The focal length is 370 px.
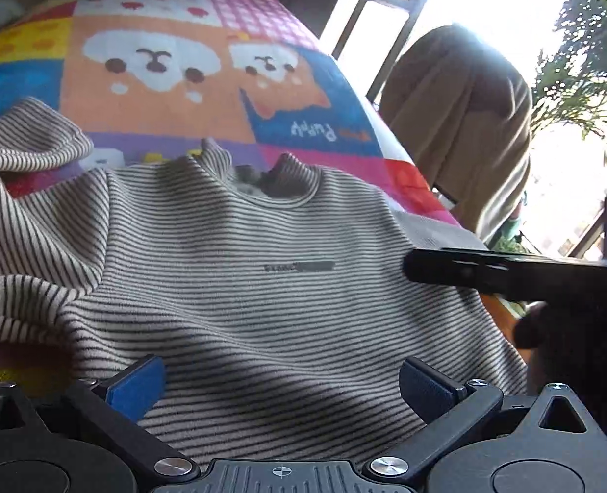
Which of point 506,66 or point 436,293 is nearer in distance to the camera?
point 436,293

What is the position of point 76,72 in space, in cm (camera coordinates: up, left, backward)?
(16.4, 20.2, -26.2)

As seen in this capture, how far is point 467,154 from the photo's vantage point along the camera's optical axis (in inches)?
42.95

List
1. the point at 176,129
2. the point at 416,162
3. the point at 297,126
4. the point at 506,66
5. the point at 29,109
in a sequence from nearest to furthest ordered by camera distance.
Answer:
the point at 29,109, the point at 176,129, the point at 297,126, the point at 506,66, the point at 416,162

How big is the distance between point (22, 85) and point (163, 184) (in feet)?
0.588

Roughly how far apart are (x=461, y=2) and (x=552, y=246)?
1.783 m

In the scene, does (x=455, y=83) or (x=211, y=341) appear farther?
(x=455, y=83)

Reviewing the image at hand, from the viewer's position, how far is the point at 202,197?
23.6 cm

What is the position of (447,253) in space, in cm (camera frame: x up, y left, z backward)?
(-0.3, -8.0, -19.6)

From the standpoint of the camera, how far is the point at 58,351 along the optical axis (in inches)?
5.38

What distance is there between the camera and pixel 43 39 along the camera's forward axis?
0.860 ft

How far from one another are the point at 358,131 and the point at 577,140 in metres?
1.804

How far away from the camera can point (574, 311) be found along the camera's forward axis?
0.173 meters

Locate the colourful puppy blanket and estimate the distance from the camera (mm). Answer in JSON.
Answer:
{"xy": [181, 70], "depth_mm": 337}

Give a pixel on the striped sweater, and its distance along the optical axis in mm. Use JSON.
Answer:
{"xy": [230, 281], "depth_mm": 203}

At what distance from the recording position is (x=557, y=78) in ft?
4.560

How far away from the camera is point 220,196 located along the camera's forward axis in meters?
0.240

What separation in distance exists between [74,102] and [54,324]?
0.219 meters

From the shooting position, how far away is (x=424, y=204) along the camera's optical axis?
1.599 feet
